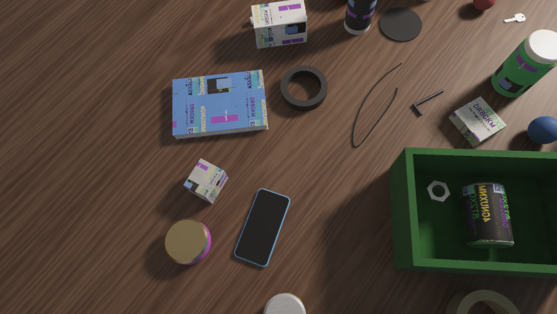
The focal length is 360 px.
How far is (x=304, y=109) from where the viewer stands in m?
0.793

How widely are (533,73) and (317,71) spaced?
42.0cm

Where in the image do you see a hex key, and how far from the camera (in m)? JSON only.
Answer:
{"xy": [424, 100], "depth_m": 0.791}

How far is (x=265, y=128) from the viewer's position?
78.7 cm

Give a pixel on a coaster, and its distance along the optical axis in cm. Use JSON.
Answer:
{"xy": [400, 24], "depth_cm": 86.7}

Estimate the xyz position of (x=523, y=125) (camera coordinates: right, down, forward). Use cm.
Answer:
(52.0, -6.7, 76.7)

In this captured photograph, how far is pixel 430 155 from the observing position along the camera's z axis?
633 mm

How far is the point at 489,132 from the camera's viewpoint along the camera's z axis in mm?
733

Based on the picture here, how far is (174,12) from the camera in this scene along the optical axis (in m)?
0.918

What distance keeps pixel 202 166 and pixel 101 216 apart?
0.238 m

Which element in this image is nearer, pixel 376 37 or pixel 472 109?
pixel 472 109

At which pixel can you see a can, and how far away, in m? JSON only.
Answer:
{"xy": [187, 241], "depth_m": 0.681}

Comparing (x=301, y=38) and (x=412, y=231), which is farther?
(x=301, y=38)

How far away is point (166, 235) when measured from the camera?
0.687 m

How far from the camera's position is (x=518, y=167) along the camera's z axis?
2.178 ft

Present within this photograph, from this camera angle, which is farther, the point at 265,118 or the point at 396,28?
the point at 396,28

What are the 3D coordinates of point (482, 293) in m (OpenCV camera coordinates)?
(0.347, 0.232, 0.614)

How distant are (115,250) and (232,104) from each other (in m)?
0.380

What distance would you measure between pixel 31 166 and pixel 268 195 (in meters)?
0.526

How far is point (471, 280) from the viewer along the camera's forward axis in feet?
2.186
